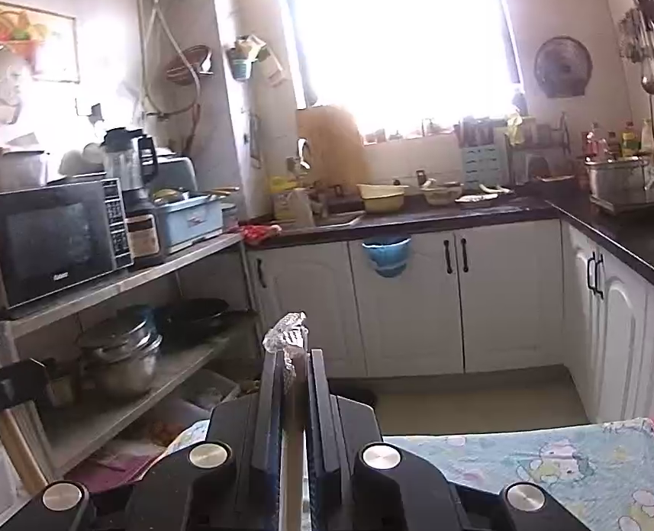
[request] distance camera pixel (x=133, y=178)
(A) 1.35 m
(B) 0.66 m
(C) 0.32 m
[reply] A
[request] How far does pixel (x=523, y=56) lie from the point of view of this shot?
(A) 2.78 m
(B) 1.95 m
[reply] B
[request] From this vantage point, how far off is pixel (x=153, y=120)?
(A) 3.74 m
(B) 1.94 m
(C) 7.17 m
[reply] B
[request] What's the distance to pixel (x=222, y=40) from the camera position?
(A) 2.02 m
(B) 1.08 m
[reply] A
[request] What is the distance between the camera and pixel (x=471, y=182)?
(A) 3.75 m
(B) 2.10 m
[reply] B
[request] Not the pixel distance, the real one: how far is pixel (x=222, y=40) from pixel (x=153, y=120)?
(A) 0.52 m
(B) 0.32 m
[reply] A
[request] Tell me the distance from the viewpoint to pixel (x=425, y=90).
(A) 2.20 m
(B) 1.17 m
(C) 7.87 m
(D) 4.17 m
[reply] A
